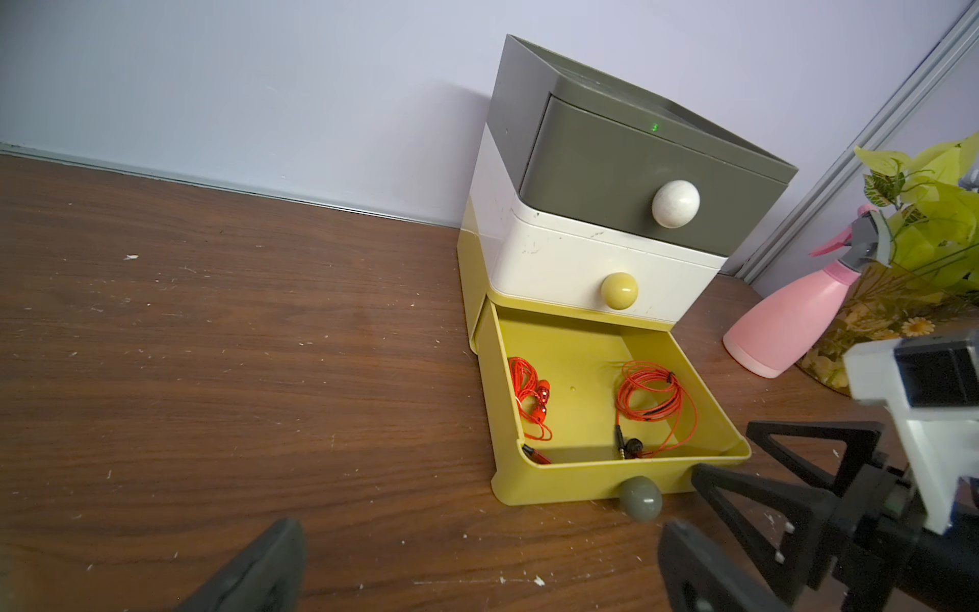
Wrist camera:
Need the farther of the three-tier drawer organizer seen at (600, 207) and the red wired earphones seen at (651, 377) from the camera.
the red wired earphones
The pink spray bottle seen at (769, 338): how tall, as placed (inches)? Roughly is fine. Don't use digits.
eight inches
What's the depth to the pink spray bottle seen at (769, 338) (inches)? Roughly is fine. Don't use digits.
eighteen inches
